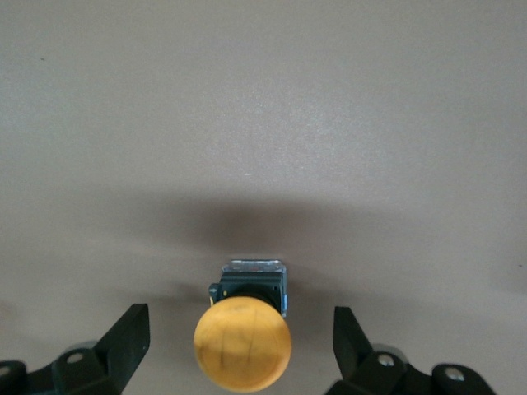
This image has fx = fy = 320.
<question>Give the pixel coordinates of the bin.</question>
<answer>I can't find the bin in this picture.</answer>
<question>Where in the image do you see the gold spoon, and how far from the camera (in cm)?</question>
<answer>I can't tell, because I don't see any gold spoon.</answer>
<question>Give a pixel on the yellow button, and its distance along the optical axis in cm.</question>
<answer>(244, 344), 12.4 cm</answer>
